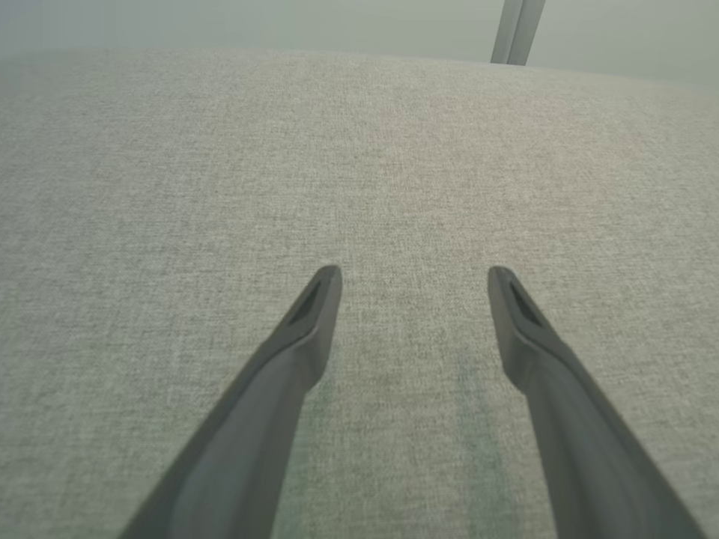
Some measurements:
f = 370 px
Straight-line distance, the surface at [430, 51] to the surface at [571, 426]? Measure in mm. 629 mm.
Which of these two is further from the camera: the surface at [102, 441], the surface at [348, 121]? The surface at [348, 121].
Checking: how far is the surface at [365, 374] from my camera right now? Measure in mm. 115 mm.
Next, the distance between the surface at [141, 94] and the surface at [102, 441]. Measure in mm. 201 mm.
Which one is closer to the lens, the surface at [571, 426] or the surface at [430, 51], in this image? The surface at [571, 426].
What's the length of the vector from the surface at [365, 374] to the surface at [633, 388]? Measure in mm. 89 mm.
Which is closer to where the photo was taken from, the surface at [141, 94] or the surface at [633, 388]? The surface at [633, 388].
